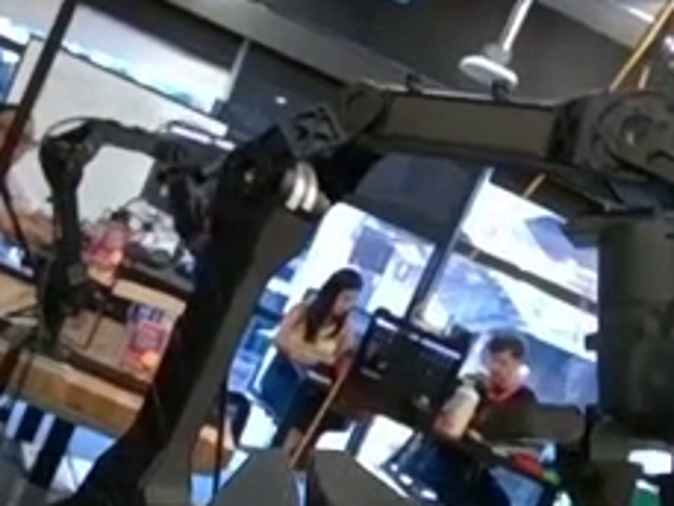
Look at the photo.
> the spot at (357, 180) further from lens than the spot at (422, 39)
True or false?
False.
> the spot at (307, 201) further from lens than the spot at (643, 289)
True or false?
True.
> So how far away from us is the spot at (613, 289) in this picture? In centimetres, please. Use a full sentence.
The depth of the spot at (613, 289) is 56 cm.
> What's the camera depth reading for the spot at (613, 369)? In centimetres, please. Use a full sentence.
The spot at (613, 369) is at a depth of 55 cm.
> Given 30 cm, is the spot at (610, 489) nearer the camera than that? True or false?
False.
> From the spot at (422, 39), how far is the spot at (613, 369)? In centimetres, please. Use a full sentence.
From the spot at (422, 39) to the spot at (613, 369) it is 463 cm.
